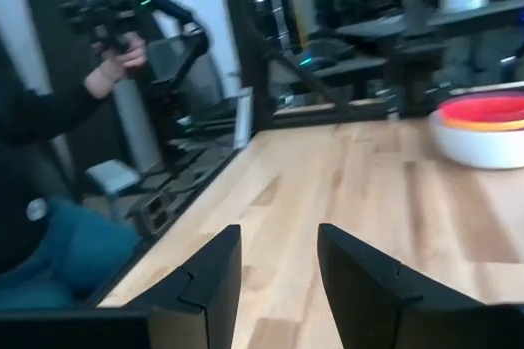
**Question:** Quick one: lateral offset from the jaws to the top bowl seen at (519, 116)? Give it in inches.
**Answer:** right 12.5

**Question:** The white bowl seen at (501, 150) — how far ahead of the fingertips along the approach axis? Give it in inches.
**Answer:** 11.8

**Question:** How far forward is the top bowl seen at (519, 116), measured from the fingertips along where the gripper points? Give it in inches.
**Answer:** 12.1

**Question:** Is the gripper to the left of the white bowl seen at (501, 150) in the image?
**Answer:** Yes

